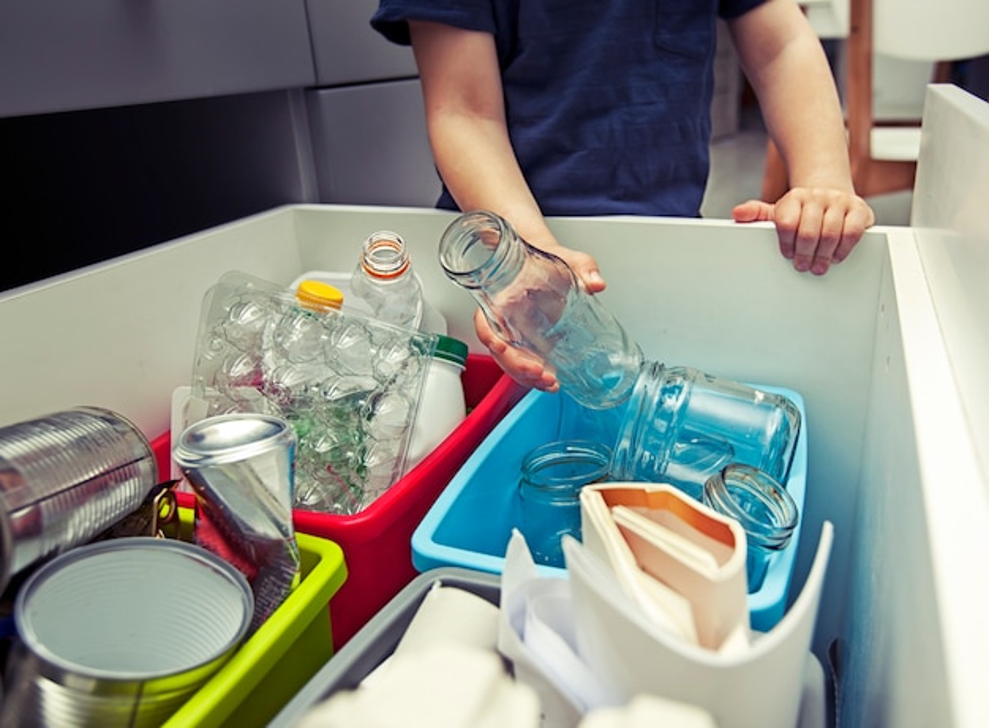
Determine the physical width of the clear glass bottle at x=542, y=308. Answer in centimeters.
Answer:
My estimate is 6.6 centimeters.
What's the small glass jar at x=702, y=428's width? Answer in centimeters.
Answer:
8.5 centimeters or so.
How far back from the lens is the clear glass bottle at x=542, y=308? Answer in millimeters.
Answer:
The camera is 826 millimeters from the clear glass bottle at x=542, y=308.
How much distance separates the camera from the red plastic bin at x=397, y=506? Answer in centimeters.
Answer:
Around 72.9 centimeters.
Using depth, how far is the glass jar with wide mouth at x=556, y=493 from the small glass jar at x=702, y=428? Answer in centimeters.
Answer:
~11.9 centimeters
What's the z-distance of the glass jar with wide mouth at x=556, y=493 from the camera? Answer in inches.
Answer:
It's about 29.9 inches away.
